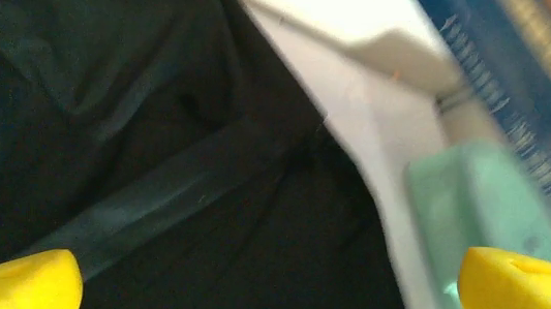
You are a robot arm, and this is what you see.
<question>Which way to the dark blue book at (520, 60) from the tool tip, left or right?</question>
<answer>Right</answer>
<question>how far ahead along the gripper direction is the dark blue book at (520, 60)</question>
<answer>Approximately 7.8 cm</answer>
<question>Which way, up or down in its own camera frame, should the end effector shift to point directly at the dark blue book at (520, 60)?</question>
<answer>Up</answer>
